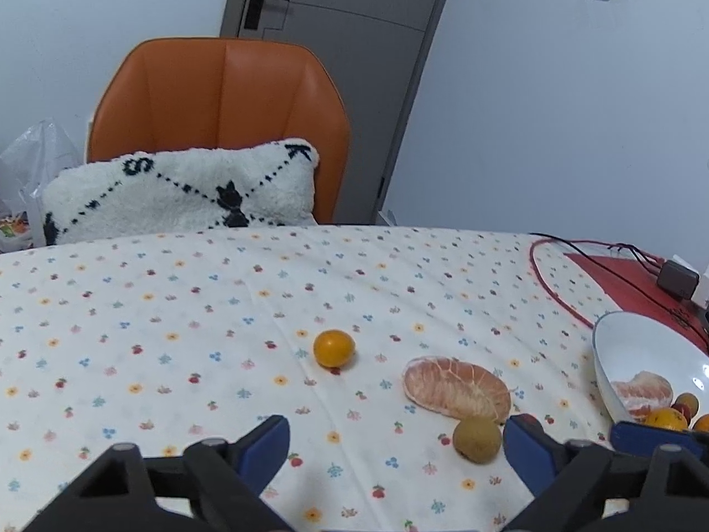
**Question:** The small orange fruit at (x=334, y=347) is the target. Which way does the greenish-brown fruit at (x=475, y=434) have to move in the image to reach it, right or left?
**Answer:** Left

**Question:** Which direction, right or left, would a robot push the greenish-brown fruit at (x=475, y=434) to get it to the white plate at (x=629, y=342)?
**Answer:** Right

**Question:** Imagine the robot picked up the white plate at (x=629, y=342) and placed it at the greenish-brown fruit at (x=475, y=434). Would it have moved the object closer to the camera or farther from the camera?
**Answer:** Closer

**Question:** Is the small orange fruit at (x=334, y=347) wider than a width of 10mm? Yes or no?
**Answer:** Yes

